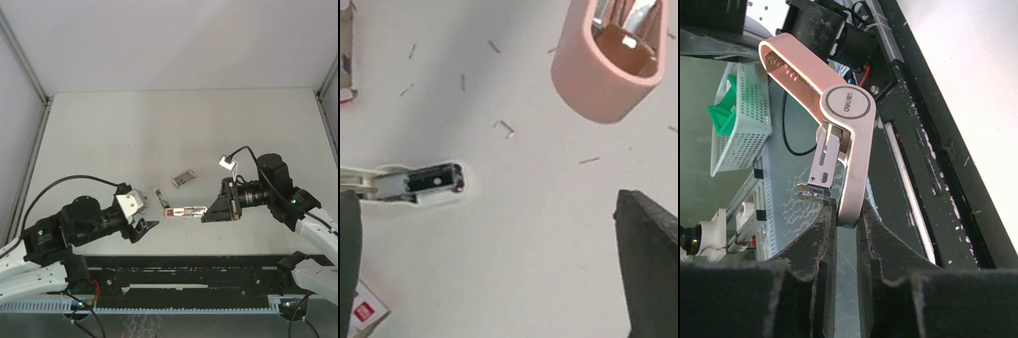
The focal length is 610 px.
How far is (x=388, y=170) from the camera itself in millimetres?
393

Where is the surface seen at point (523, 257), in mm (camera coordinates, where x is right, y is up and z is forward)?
(8, -53, 374)

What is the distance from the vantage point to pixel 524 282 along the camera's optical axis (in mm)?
370

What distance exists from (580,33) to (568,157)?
0.26 meters

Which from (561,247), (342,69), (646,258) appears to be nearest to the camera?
(646,258)

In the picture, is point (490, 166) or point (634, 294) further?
point (490, 166)

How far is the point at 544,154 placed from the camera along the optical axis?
391 mm

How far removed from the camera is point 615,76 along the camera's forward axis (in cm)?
12.5

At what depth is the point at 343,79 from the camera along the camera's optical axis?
424 millimetres

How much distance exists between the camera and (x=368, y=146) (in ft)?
1.34

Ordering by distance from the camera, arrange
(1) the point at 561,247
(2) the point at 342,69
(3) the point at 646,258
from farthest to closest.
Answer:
1. (2) the point at 342,69
2. (1) the point at 561,247
3. (3) the point at 646,258

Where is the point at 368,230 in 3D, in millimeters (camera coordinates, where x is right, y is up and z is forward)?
(-91, -39, 392)

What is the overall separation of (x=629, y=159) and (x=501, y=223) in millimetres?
90

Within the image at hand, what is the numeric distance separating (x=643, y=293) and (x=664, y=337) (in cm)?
1.5

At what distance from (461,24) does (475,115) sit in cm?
7.2

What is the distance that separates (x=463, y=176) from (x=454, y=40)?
10.2 cm

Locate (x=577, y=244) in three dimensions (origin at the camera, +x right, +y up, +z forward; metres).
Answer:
(0.042, -0.045, 0.372)

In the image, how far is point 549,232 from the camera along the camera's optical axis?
37.6 centimetres

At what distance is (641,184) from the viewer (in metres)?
0.38

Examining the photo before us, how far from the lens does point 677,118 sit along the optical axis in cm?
38.7

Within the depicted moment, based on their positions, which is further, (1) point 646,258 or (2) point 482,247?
(2) point 482,247

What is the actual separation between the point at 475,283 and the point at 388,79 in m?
0.16

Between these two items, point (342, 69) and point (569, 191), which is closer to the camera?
point (569, 191)
